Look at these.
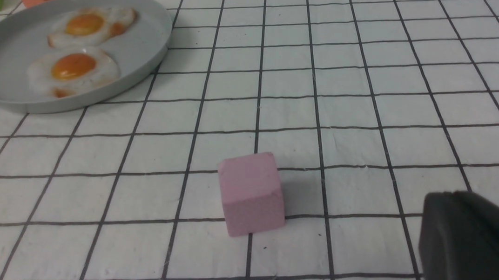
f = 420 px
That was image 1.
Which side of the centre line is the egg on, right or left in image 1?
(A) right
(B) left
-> (B) left
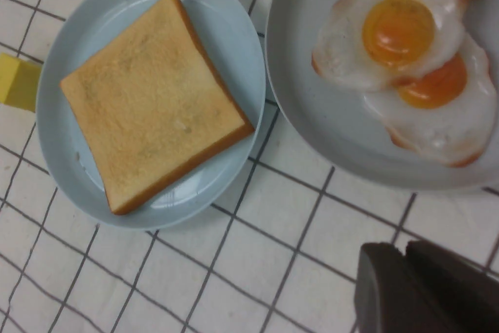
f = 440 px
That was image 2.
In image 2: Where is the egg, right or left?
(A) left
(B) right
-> (B) right
